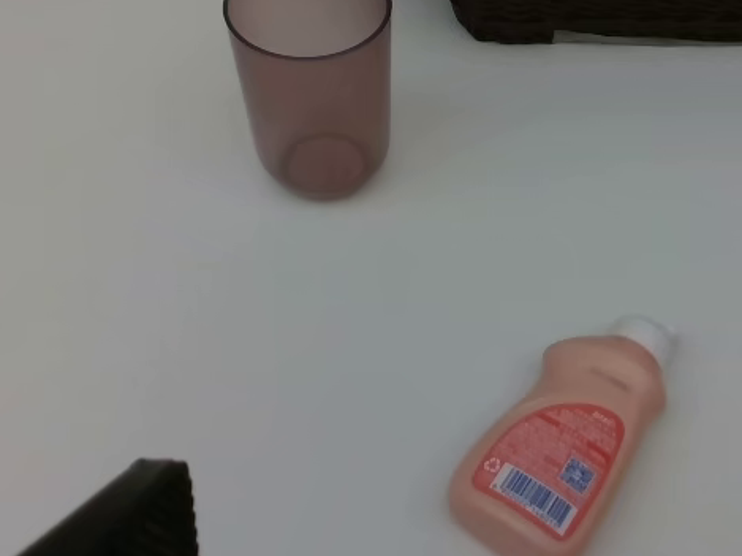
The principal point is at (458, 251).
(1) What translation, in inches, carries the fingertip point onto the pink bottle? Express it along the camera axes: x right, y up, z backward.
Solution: (1.0, -2.2, -9.1)
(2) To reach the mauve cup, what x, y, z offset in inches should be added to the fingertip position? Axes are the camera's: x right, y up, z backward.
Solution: (-2.8, 5.4, -12.4)
